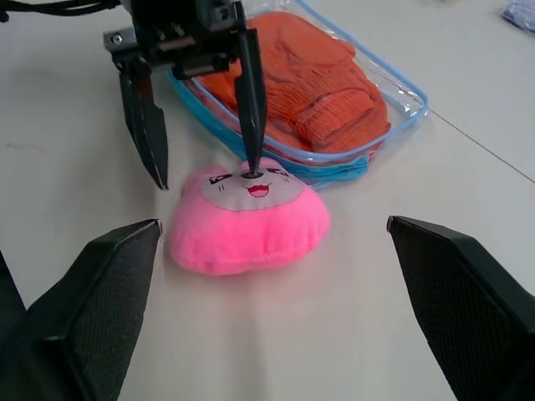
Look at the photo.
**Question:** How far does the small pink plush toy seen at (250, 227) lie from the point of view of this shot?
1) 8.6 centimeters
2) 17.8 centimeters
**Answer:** 2)

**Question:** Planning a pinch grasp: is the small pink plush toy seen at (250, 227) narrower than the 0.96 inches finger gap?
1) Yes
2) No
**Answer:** 2)

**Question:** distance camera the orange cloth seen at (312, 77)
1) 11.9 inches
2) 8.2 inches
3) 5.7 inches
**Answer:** 1)

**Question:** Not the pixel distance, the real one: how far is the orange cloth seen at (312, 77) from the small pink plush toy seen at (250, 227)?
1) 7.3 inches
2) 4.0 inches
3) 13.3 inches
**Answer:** 1)

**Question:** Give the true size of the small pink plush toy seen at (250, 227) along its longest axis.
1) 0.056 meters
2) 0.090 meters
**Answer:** 2)

